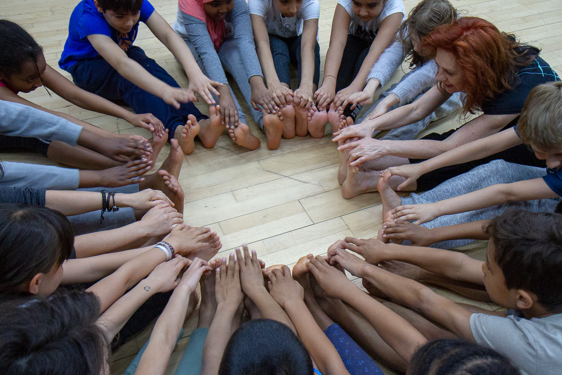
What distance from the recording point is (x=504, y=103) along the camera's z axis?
137cm

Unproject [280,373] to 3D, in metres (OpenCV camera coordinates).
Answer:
(0.00, 0.33, 0.72)

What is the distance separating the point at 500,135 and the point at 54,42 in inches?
91.7

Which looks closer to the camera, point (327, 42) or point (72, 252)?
point (72, 252)

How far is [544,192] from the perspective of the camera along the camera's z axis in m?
1.23

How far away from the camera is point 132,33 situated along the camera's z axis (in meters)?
1.84

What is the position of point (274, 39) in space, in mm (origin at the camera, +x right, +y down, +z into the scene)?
(-35, -746, 2063)

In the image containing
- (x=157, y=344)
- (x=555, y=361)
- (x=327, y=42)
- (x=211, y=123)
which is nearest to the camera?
(x=555, y=361)

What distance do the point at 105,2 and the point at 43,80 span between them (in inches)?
17.1

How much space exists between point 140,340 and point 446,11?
157 cm

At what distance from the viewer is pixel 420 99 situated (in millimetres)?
1646

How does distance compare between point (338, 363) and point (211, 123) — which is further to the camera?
point (211, 123)

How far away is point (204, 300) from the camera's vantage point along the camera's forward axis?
1267 mm

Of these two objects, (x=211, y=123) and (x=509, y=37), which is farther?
(x=211, y=123)

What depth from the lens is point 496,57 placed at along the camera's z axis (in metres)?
1.30

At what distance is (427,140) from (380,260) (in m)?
0.53

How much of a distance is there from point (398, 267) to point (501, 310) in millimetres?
331

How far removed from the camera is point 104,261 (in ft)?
3.91

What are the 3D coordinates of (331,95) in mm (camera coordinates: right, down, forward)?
(224, -409, 1820)

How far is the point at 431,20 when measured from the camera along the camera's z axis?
154 centimetres

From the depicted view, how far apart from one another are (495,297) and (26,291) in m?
1.08

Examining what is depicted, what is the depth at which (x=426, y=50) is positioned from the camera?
1448 millimetres

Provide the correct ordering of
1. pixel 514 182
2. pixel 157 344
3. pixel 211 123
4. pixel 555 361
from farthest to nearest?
pixel 211 123 → pixel 514 182 → pixel 157 344 → pixel 555 361
